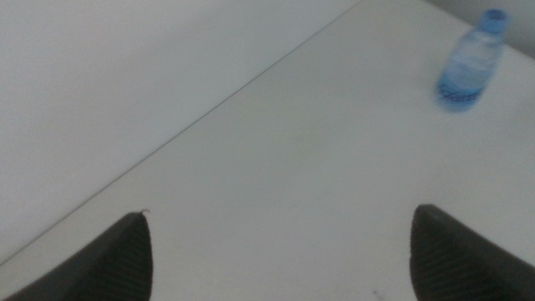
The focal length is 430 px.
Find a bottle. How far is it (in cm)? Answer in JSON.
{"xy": [469, 70], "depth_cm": 57.1}
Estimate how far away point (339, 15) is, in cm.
79.0
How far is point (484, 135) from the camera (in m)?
0.617
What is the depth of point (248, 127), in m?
0.673
